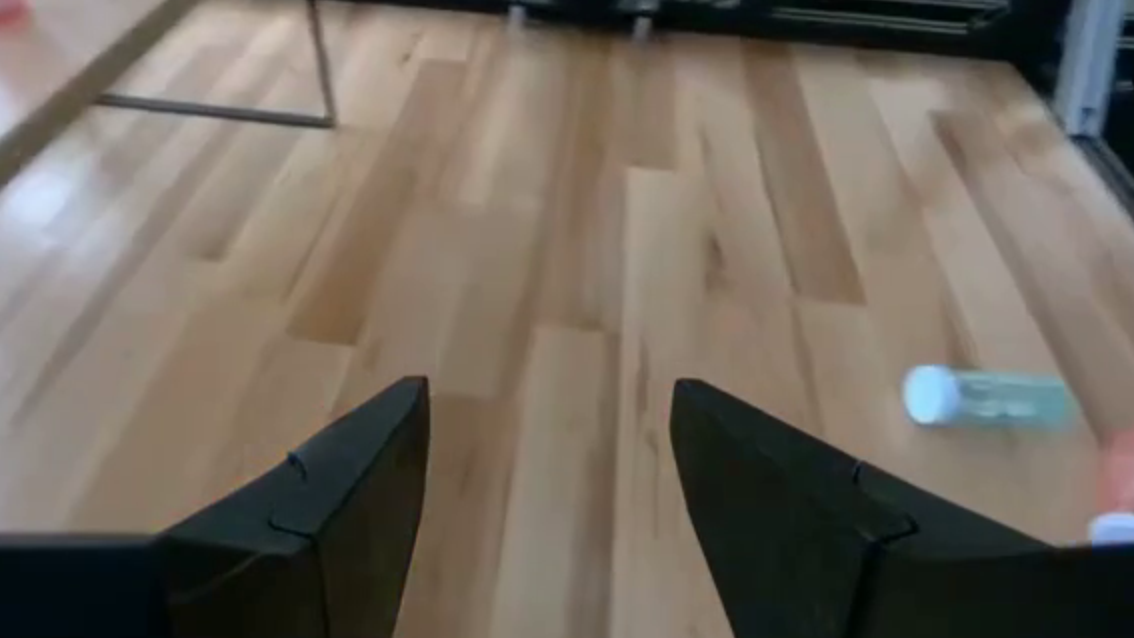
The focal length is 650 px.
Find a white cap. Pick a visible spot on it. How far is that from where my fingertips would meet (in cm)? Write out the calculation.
Where the fingertips would meet: at (564, 410), depth ≈ 11.0 cm
White cap: at (933, 391), depth ≈ 29.4 cm
Forward = object depth − fingertip depth = 29.4 − 11.0 = 18.4 cm
Right of the fingertips ≈ 18.6 cm
Down from the fingertips ≈ 2.4 cm
Distance = √(forward² + right² + down²) = √(18.4² + 18.6² + 2.4²) = 26.3 cm
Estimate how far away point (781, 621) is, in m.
0.075
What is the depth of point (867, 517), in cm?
6.3
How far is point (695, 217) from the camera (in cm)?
40.0
